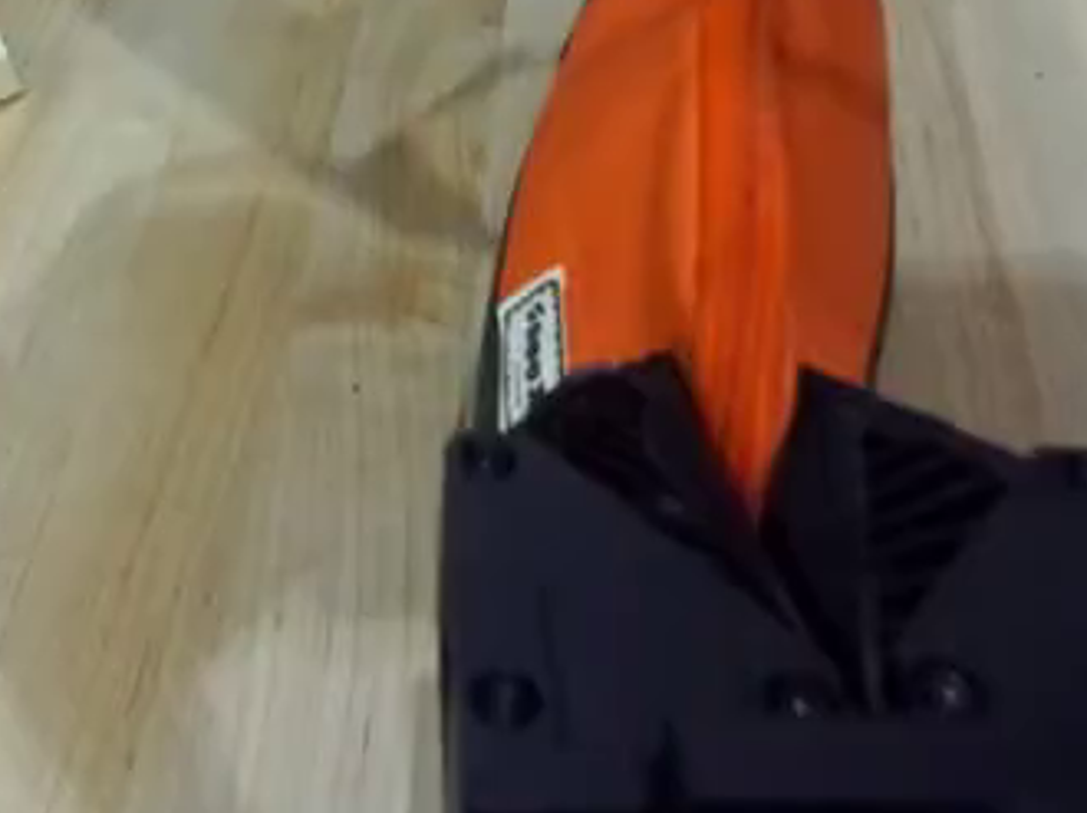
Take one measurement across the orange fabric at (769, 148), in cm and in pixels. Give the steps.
Physical size ~ 6.5 cm
Edges: (565, 65), (888, 197)
Apparent size = sqrt((888 - 565)**2 + (197 - 65)**2) = 349 px
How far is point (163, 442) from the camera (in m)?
0.284
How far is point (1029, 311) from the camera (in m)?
0.299
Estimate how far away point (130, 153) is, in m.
0.346
